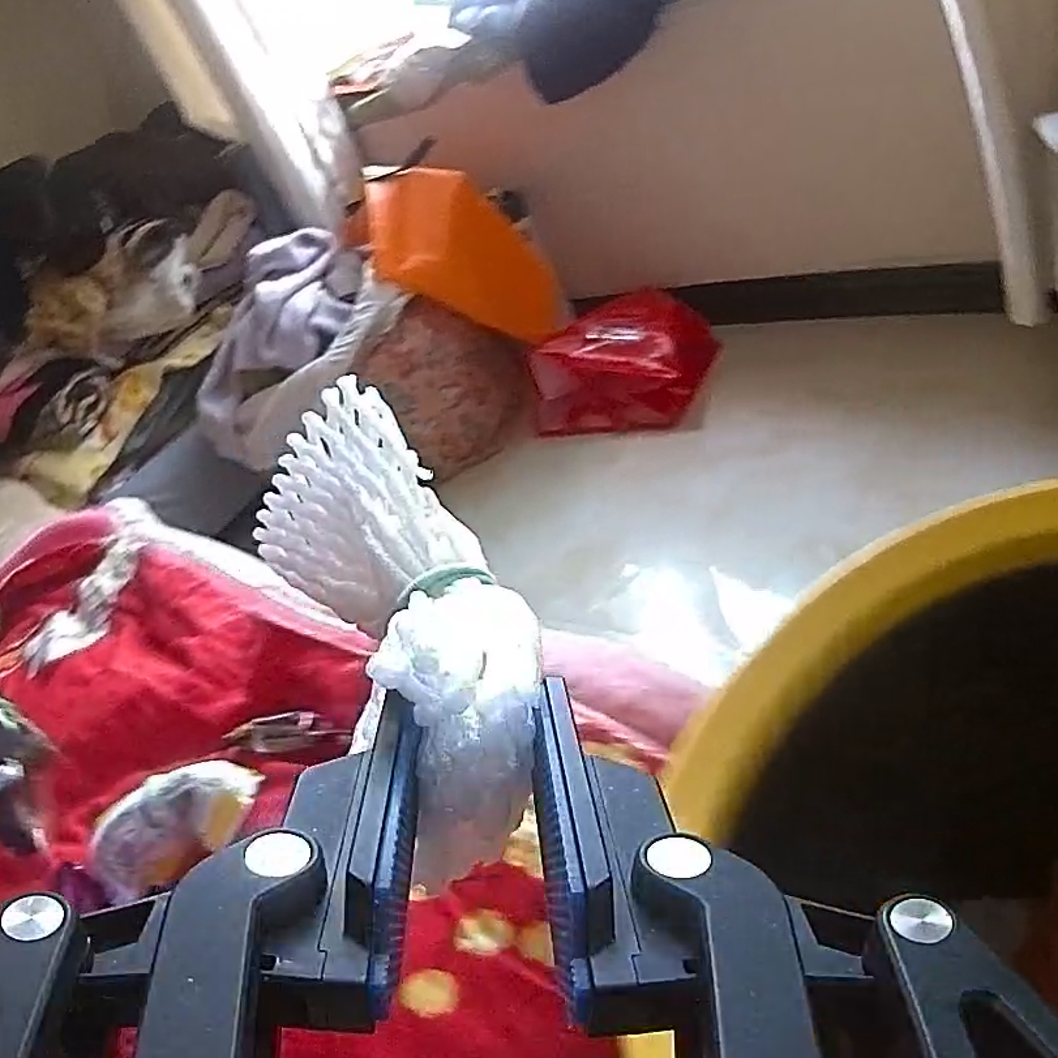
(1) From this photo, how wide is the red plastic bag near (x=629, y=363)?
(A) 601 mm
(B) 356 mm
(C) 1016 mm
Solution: B
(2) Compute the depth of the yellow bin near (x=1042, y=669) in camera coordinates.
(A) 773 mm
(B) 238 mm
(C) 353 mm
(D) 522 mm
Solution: B
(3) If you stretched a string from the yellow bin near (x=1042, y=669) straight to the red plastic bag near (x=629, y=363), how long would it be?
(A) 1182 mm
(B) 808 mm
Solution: A
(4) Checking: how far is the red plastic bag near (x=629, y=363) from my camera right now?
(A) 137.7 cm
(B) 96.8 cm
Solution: A
